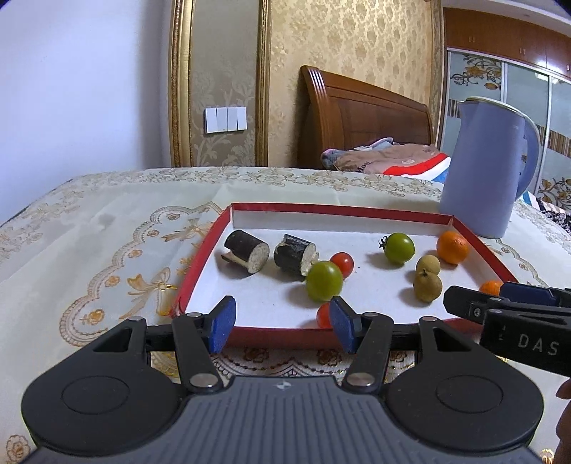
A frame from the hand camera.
Is the camera closer to the spot at pixel (111, 69) than to the spot at pixel (325, 112)?

yep

Can you tell if the spot at pixel (172, 108) is closer to the camera than the spot at pixel (432, 420)?

nope

whats closer to the camera the spot at pixel (388, 72) or the spot at pixel (349, 202)
Tell me briefly.

The spot at pixel (349, 202) is closer.

distance from camera to the spot at pixel (370, 364) (centimeters)? Tell me briefly.

6.6 centimetres or so.

How distant is the spot at pixel (349, 202) from the spot at pixel (111, 69) (centimeters)? Tell me briefly.

Roughly 84.8 centimetres.

